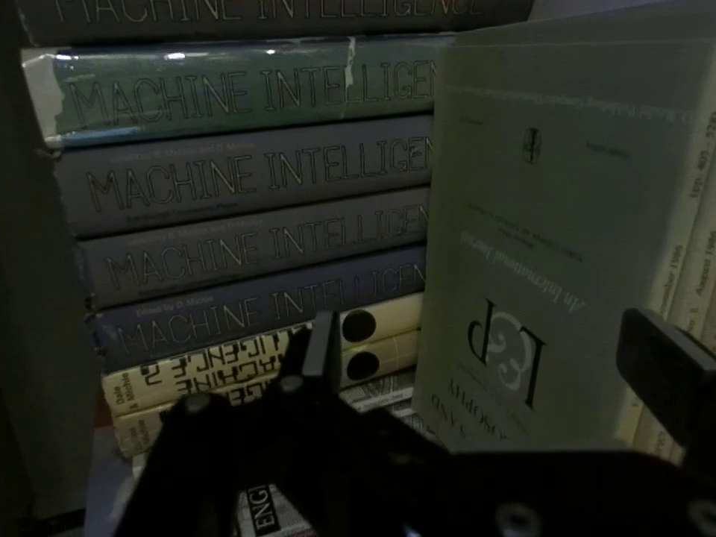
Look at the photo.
The green-grey cover at [121, 94], length end to end? Answer: 193mm.
Can you tell me whether the slim cream book at [203, 370] or the green-grey cover at [121, 94] is closer to the camera? Answer: The green-grey cover.
Width across the green-grey cover at [121, 94], please. Answer: 41mm.
How far from the slim cream book at [203, 370] is the green-grey cover at [121, 94]? Answer: 158mm.
